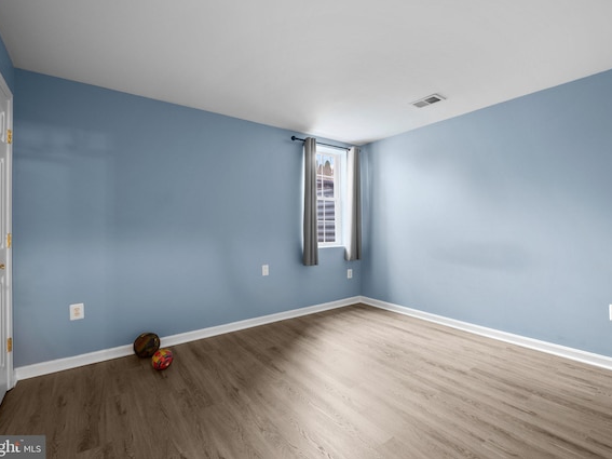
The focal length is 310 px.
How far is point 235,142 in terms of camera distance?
364 cm

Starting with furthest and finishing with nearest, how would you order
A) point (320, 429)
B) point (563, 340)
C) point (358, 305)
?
point (358, 305)
point (563, 340)
point (320, 429)

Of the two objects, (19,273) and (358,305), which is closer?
(19,273)

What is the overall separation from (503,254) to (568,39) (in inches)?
76.5

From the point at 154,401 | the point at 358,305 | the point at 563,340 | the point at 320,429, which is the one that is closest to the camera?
the point at 320,429

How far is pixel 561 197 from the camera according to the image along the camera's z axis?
2770 millimetres

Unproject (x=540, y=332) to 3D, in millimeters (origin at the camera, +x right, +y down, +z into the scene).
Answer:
(2266, 991, 2914)

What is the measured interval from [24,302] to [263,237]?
2219 millimetres

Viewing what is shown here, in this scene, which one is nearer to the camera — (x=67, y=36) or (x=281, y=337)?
(x=67, y=36)

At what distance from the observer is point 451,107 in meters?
3.29

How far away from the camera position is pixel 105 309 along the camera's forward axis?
9.39 feet

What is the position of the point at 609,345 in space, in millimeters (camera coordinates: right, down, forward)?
(2548, 969, 2512)

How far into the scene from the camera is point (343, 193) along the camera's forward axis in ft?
15.6

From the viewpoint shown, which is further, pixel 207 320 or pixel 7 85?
pixel 207 320

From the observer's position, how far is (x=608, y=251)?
8.29 ft

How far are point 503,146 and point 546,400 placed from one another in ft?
7.68

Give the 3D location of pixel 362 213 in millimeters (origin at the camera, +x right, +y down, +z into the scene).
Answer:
(876, -252, 4774)

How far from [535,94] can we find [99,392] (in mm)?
4495

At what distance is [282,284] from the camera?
4.01 metres

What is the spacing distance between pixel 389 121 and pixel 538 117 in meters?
1.49

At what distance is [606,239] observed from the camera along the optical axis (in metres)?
2.53

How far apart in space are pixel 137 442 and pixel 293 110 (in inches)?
122

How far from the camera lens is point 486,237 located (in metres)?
3.33
